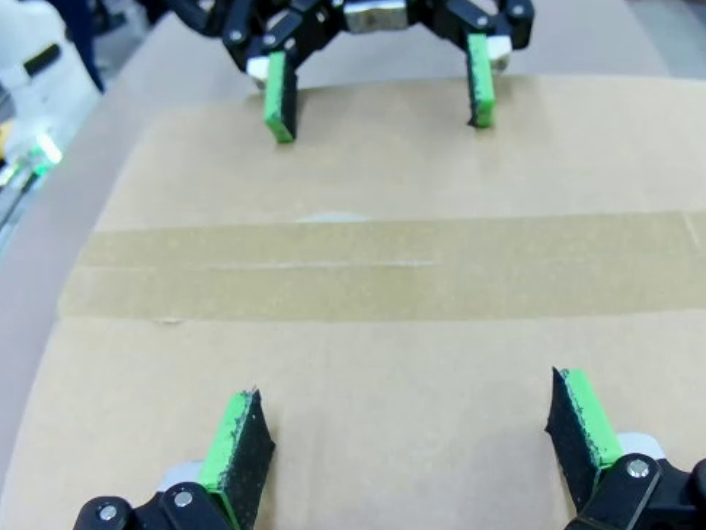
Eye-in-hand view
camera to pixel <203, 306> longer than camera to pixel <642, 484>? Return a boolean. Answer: True
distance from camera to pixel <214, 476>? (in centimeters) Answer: 10.3 centimeters.
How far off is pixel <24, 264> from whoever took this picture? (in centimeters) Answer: 39.7 centimeters.
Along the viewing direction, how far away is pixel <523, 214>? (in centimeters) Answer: 19.6 centimeters.
